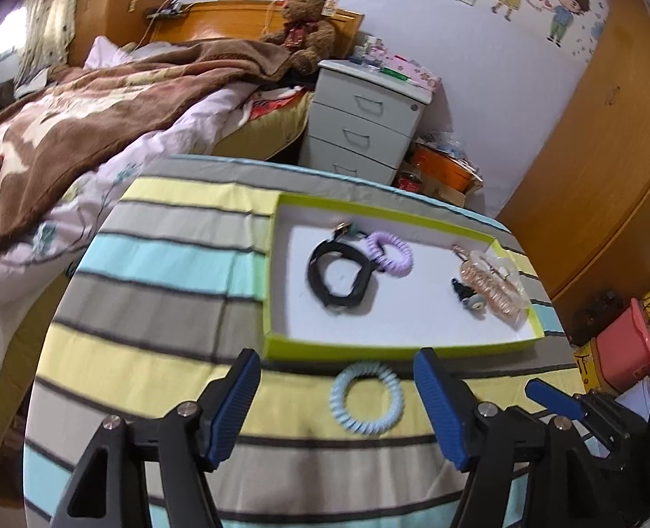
**Question:** Is the spot at (132, 93) further away from the camera than the spot at (115, 206)?
**Answer:** Yes.

**Question:** How far does the spot at (132, 93) sit from the spot at (188, 431) (inches)? No need to be exact. Digits only.
**Answer:** 40

**Question:** Is the spot at (205, 58) or the spot at (219, 78) the nearer one?
**Answer:** spot at (219, 78)

